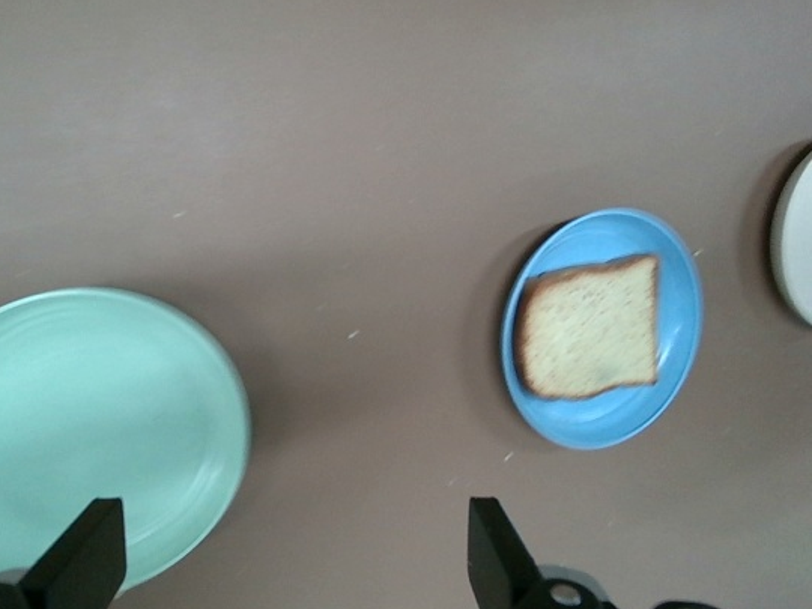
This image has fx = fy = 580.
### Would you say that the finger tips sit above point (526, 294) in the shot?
no

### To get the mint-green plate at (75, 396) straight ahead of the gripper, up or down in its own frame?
down

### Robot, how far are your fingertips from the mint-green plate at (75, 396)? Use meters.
approx. 0.258 metres

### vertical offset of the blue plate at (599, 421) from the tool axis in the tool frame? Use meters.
0.083 metres down

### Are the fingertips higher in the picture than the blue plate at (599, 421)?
no

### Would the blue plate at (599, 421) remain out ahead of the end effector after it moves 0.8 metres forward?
no

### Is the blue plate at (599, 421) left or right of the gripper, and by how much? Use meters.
0.239 metres to the right

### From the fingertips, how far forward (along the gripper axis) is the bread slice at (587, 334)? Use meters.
approx. 0.308 metres

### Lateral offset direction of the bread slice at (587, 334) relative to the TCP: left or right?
right

